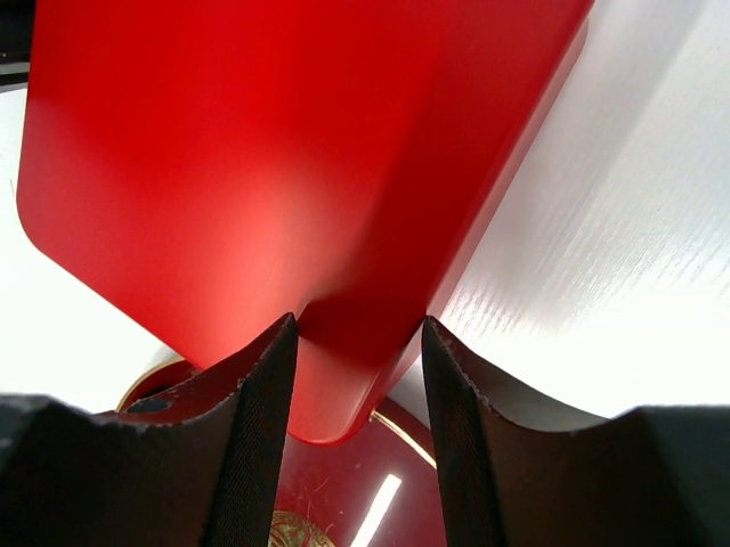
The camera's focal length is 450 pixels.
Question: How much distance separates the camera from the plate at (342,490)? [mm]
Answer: Approx. 253 mm.

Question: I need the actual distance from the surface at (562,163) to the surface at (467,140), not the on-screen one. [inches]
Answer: Approx. 2.7 in.

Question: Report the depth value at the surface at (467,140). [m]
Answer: Approx. 0.123 m.

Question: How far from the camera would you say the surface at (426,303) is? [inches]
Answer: Approx. 5.5 in.

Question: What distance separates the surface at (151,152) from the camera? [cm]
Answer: Approx. 16.3 cm.

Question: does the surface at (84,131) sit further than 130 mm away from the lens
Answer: Yes.

